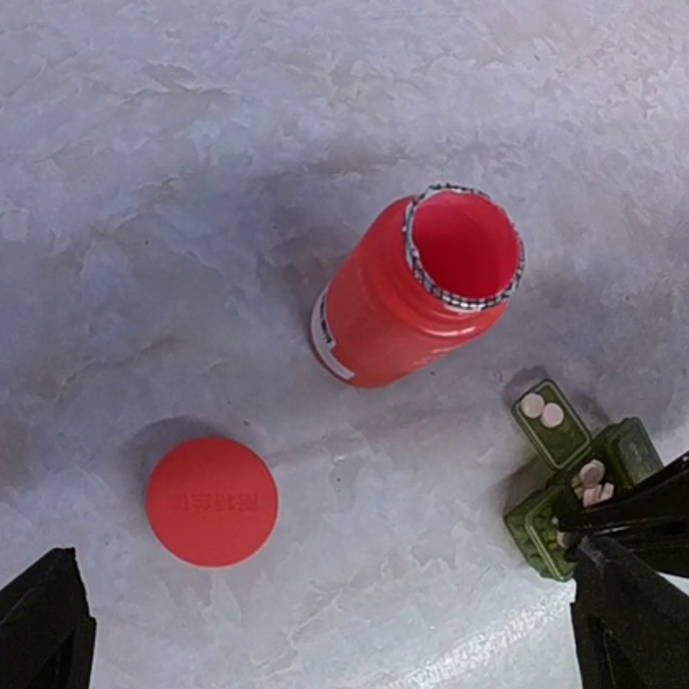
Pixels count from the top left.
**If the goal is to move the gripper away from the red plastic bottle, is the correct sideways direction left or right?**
Left

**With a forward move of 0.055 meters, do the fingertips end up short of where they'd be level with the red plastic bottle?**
Yep

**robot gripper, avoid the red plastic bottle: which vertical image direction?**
Down

